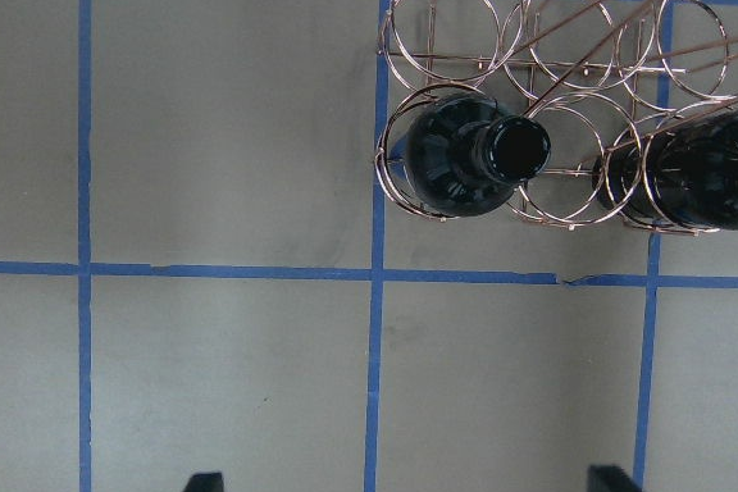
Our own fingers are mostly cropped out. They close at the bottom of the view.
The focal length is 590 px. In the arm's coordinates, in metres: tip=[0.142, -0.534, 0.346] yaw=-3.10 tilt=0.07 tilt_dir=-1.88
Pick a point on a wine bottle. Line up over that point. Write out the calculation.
Wine bottle: pixel (464, 167)
Spot straight below the gripper: (363, 321)
Offset right in the picture ≈ 0.043 m
Offset up in the picture ≈ 0.102 m
Picture right, in the arm's axes = (cos(yaw), sin(yaw)) = (cos(-3.10), sin(-3.10)) = (-0.999, -0.042)
Picture up, in the arm's axes = (-sin(yaw), cos(yaw)) = (0.042, -0.999)
Move = offset right × picture right + offset up × picture up = 0.043 × (-0.999, -0.042) + 0.102 × (0.042, -0.999) = (-0.039, -0.104) m
Target = tip + move = (0.142, -0.534) + (-0.039, -0.104) = (0.103, -0.638) m
Distance to move = √((-0.039)² + (-0.104)²) = 0.111 m
Lined up before moving (within 0.02 m)? 0.111 ≥ 0.02, so no
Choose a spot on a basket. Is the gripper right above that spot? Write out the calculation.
Basket: pixel (547, 63)
Spot straight below the gripper: (363, 321)
Offset right in the picture ≈ 0.156 m
Offset up in the picture ≈ 0.215 m
Picture right, in the arm's axes = (cos(yaw), sin(yaw)) = (cos(-3.10), sin(-3.10)) = (-0.999, -0.042)
Picture up, in the arm's axes = (-sin(yaw), cos(yaw)) = (0.042, -0.999)
Move = offset right × picture right + offset up × picture up = 0.156 × (-0.999, -0.042) + 0.215 × (0.042, -0.999) = (-0.147, -0.221) m
Target = tip + move = (0.142, -0.534) + (-0.147, -0.221) = (-0.005, -0.755) m
Distance to move = √((-0.147)² + (-0.221)²) = 0.265 m
Lined up (within 0.02 m)? 0.265 ≥ 0.02, so no
